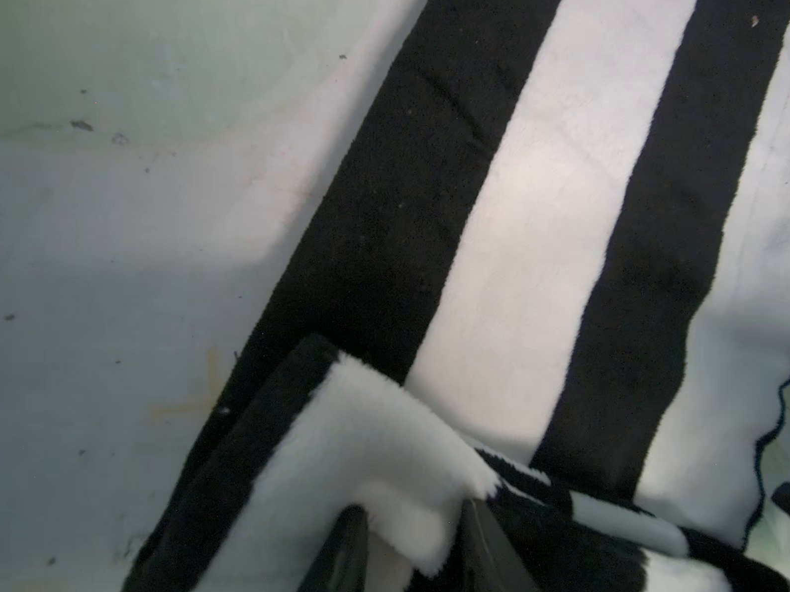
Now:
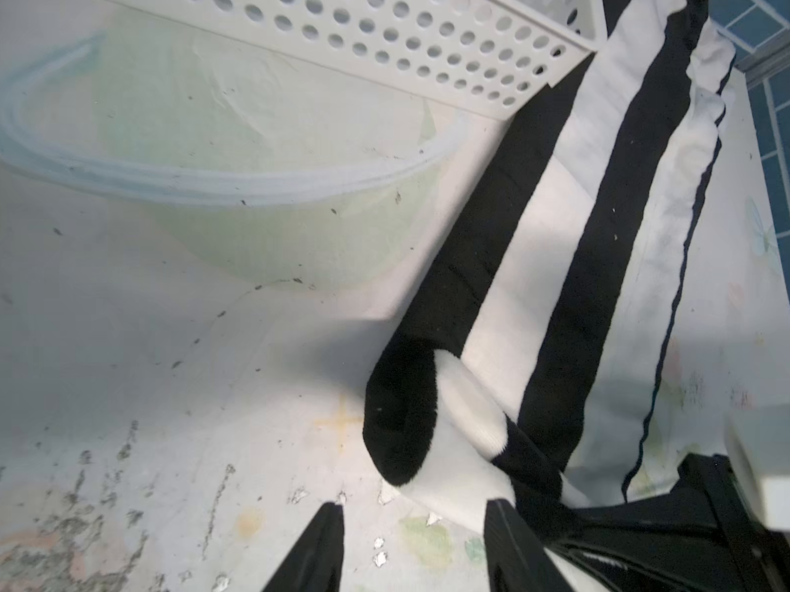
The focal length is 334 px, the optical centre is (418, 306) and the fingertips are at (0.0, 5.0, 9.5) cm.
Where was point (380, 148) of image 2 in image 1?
out of view
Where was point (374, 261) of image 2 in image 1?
[260, 83]
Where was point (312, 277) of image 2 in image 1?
[117, 118]
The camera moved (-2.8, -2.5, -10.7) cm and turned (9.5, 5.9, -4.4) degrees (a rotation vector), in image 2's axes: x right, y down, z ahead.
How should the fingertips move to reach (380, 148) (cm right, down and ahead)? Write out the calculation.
Same point in image 1: out of view, so can't triangulate
Estimated depth ≈ 22.8 cm
Right of the camera ≈ -2.6 cm
Down from the camera ≈ -10.1 cm
Offset = (right, down, depth) - fingertips = (-2.6, -10.1, 22.8) - (0.0, 5.0, 9.5) = (-2.6, -15.1, 13.3) cm
Would closing now pinch that exact spot? no
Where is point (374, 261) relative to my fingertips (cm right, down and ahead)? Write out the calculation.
Same point in image 1: (260, 83)
Lens distortion: small
Without the rotation = (260, 83) rotated by (-9.5, -5.9, 4.4) degrees = (248, 135)
Shift in x = 248 - 374 = -126 px
Pixels from centre = 248 - 418 = -170 px
Depth = (focal length · move right - pixels from centre · move ahead) / shift = (334 · (-2.8) - (-170) · (-10.7)) / (-126) = (-935.2 - 1819) / (-126) = -2754.2 / (-126) = 21.9 cm
Right of the camera ≈ -2.8 cm
Down from the camera ≈ -2.7 cm
Offset = (right, down, depth) - fingertips = (-2.8, -2.7, 21.9) - (0.0, 5.0, 9.5) = (-2.8, -7.7, 12.4) cm
Would closing now pinch that exact spot? no
